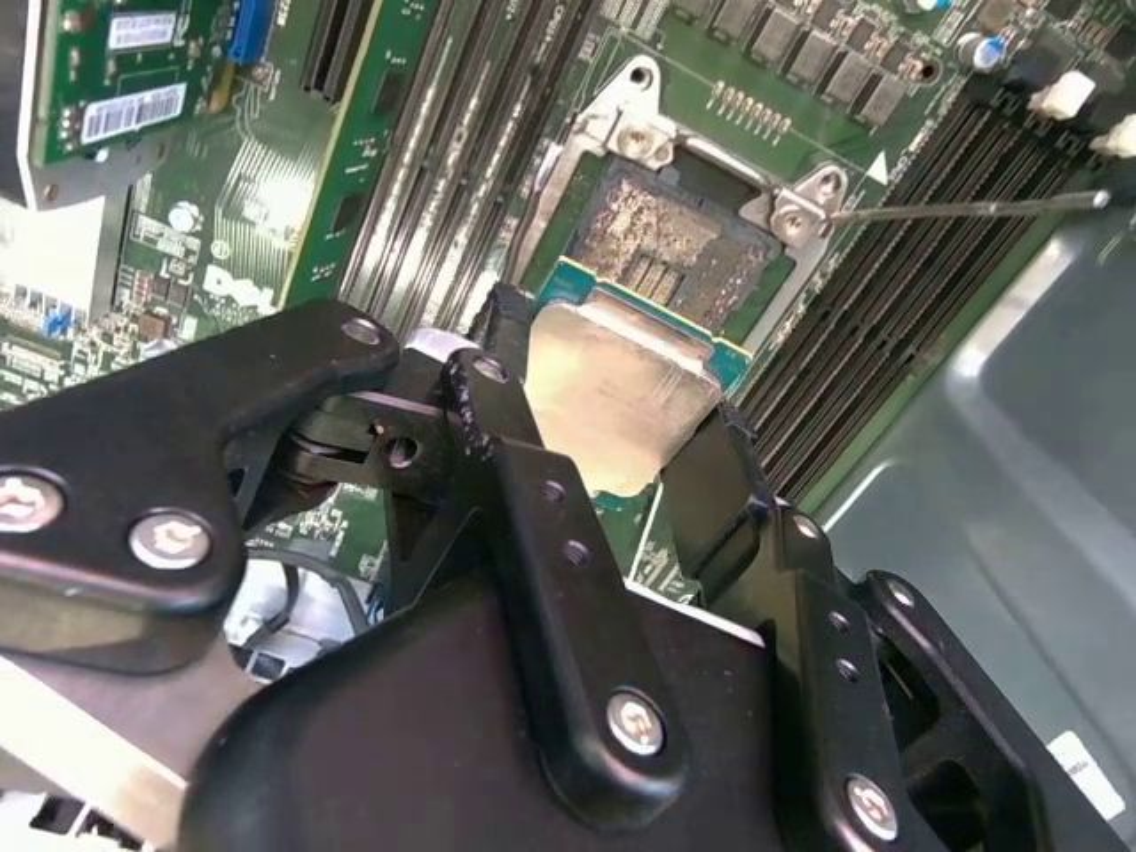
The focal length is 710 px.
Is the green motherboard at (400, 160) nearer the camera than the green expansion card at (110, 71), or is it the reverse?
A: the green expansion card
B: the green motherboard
A
